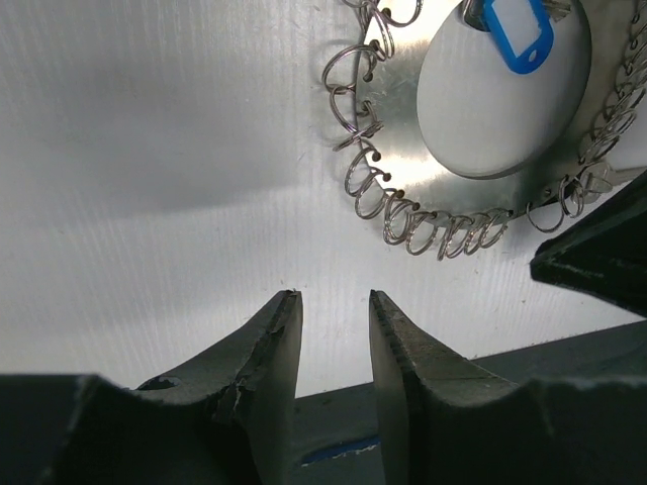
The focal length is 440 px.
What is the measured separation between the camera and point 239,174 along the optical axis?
0.600ft

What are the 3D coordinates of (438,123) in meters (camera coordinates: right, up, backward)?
(0.052, 0.053, -0.194)

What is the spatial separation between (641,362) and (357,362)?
0.844 ft

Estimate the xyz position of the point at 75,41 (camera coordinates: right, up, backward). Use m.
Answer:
(-0.081, 0.066, -0.148)

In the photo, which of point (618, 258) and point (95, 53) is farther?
point (618, 258)

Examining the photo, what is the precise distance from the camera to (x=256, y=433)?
7.2 cm

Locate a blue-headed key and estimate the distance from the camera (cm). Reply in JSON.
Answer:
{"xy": [518, 35], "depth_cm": 18.3}

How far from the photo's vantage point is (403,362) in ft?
0.275

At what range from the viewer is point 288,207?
0.641ft

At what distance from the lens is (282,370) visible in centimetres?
10.0

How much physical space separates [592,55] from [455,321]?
155mm

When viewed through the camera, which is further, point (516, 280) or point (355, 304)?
point (516, 280)

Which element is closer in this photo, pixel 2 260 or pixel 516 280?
pixel 2 260

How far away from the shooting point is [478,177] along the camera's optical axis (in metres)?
0.214

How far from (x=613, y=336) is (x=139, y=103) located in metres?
0.342

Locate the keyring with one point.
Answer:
(396, 152)

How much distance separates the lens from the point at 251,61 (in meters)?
0.164

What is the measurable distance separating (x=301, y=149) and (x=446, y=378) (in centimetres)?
13.0

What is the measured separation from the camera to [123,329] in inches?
7.99
